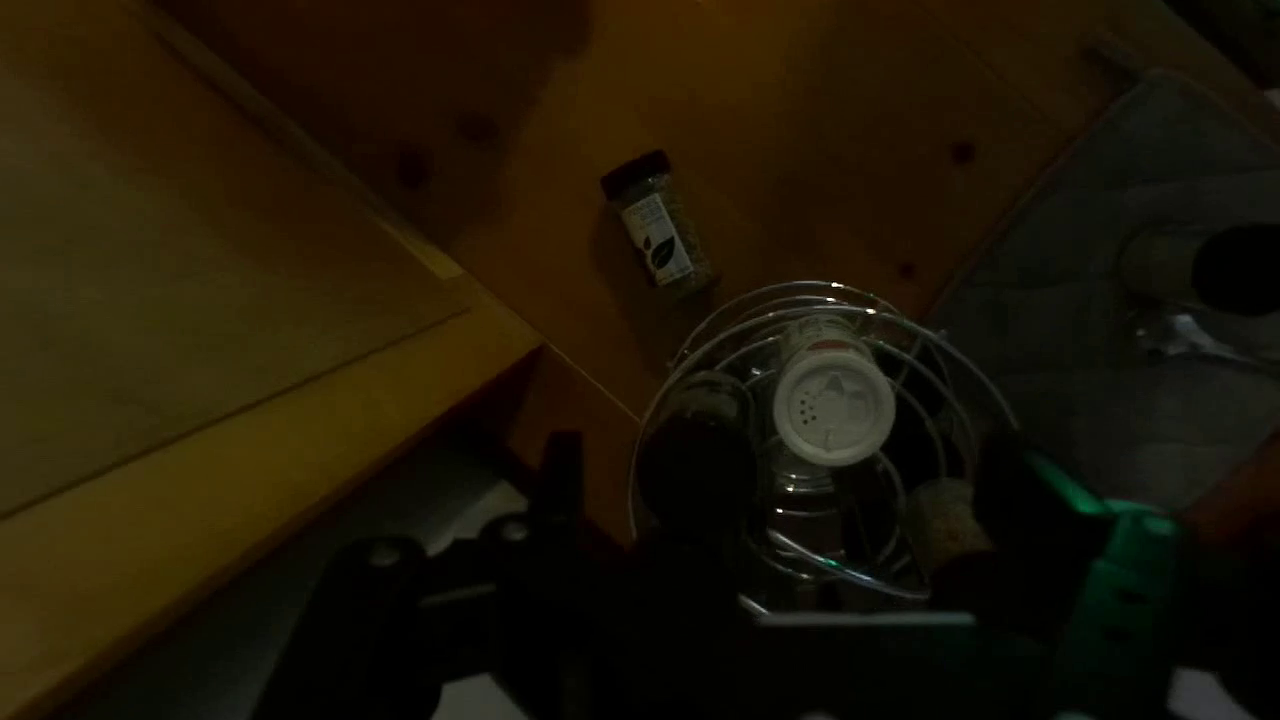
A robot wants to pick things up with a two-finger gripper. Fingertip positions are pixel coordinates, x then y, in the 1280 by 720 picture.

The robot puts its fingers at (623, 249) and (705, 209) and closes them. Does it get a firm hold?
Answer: Yes

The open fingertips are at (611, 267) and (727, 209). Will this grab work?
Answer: Yes

